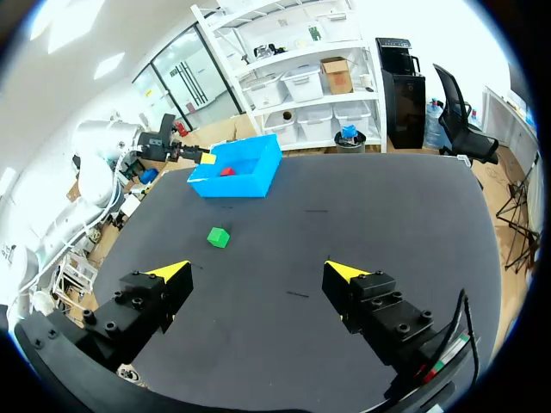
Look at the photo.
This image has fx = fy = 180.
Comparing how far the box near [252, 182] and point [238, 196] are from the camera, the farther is point [238, 196].
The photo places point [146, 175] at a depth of 287.0 cm.
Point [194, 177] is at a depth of 49.0 cm.
